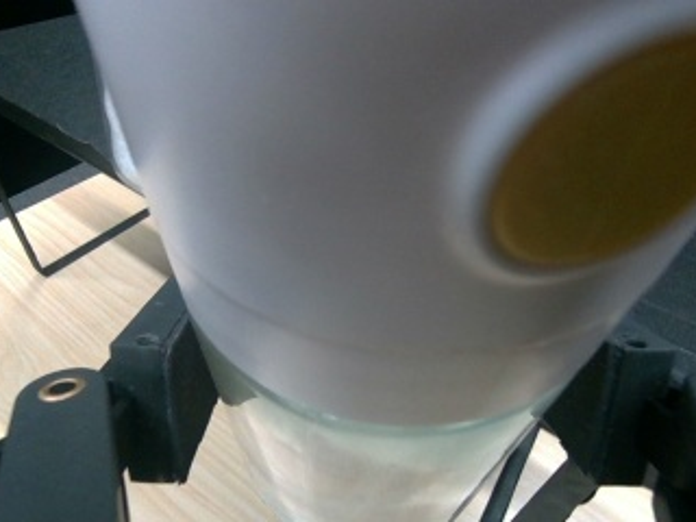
Does point [116, 379] appear deeper in the image than the jar at [322, 196]? Format: JSON

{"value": true}

